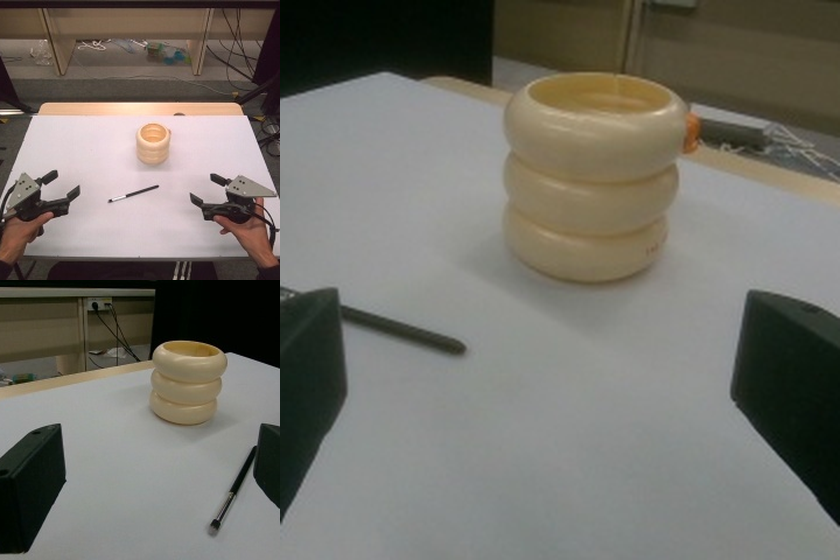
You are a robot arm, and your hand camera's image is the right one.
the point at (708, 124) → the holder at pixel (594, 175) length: 2182 millimeters
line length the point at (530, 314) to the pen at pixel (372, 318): 85 millimeters
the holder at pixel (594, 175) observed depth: 257 millimeters
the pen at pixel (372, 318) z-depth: 257 millimeters
